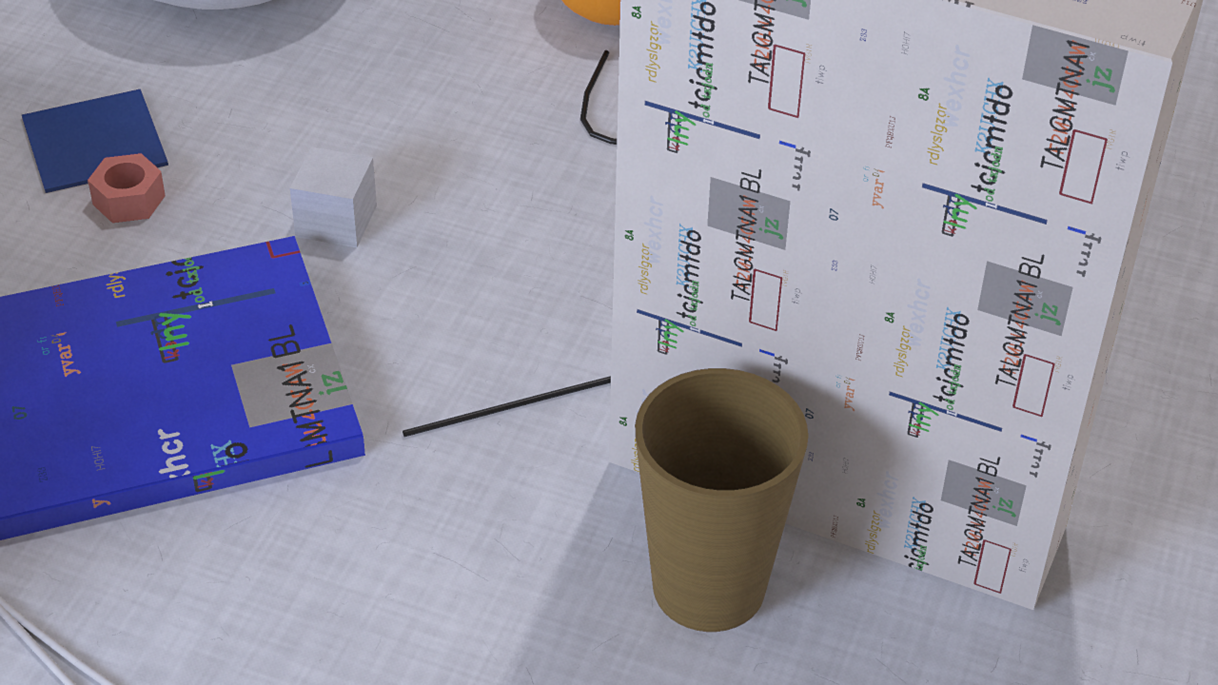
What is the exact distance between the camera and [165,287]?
3.457 ft

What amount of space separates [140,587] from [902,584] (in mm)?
332

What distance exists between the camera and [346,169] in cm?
108.8

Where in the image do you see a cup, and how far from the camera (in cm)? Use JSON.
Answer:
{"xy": [709, 528], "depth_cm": 86.9}

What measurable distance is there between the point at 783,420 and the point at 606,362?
16.7 cm

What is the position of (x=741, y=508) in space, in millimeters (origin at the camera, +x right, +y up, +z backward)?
(53, -66, -859)

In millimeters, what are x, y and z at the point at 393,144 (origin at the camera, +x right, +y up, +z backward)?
(-115, 105, -1154)

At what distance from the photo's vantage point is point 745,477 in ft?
3.049

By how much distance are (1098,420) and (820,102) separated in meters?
0.294

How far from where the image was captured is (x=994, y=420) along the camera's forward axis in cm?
87.4

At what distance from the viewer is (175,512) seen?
3.189ft

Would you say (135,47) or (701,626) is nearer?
(701,626)

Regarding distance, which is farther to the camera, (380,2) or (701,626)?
(380,2)

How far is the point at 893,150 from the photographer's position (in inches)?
31.66

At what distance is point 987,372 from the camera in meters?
0.859

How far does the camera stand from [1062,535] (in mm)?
967

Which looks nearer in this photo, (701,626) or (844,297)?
(844,297)

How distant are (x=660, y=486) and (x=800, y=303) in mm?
93
